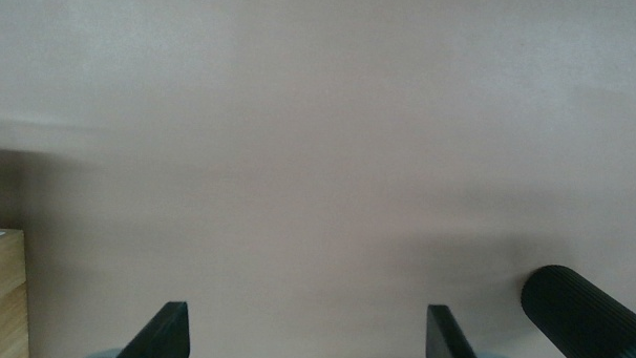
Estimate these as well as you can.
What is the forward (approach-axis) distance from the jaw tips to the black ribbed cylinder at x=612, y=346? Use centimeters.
approx. 23.6 centimeters
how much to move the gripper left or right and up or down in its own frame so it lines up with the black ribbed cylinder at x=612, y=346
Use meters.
right by 0.299 meters and down by 0.158 meters
